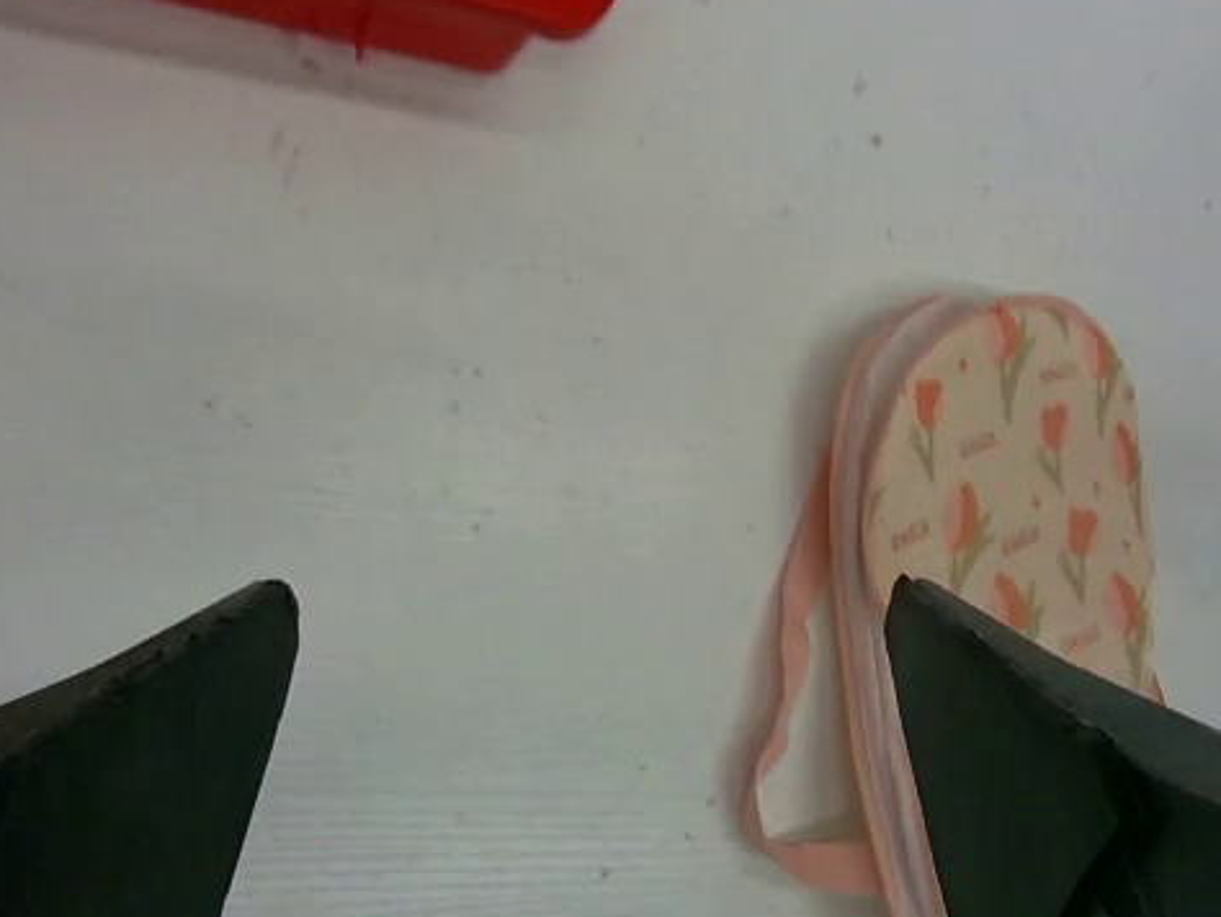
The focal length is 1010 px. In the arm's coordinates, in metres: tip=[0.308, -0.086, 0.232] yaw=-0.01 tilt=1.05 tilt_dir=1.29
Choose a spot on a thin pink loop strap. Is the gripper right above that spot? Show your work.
Thin pink loop strap: at (825, 864)
Going straight down, the gripper lands at: (355, 586)
Error right in the image ≈ 0.184 m
Error up in the image ≈ -0.111 m
Image right, in the arm's axes = (cos(yaw), sin(yaw)) = (cos(-0.01), sin(-0.01)) = (1.000, -0.010)
Image up, in the arm's axes = (-sin(yaw), cos(yaw)) = (0.010, 1.000)
Move = error right * image right + error up * image up = 0.184 * (1.000, -0.010) + (-0.111) * (0.010, 1.000) = (0.183, -0.113) m
New position = tip + move = (0.308, -0.086) + (0.183, -0.113) = (0.491, -0.199) m
Length of the move = sqrt(0.183^2 + (-0.113)^2) = 0.215 m
Lined up (within 0.02 m)? 0.215 >= 0.02, so no
